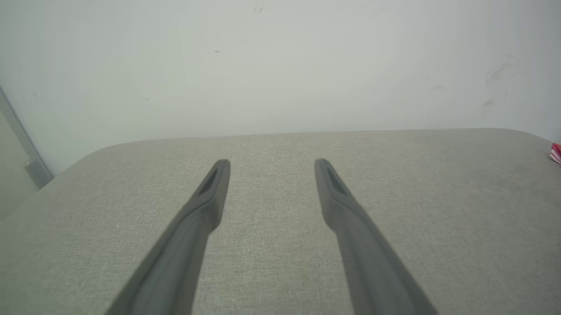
(1) What's the camera's distance to the point at (287, 268)? Round it.
Solution: 21 cm
(2) Tell me how far it is between the point at (499, 96) and the point at (287, 268). Round it.
Solution: 90 cm
(3) distance camera the point at (45, 220)
Round it.
Solution: 28 cm
(4) Please give distance of the point at (111, 295) from the point at (321, 144). Round it.
Solution: 37 cm
(5) Find the distance between the point at (518, 245) and the point at (45, 220). Round it.
Solution: 59 cm
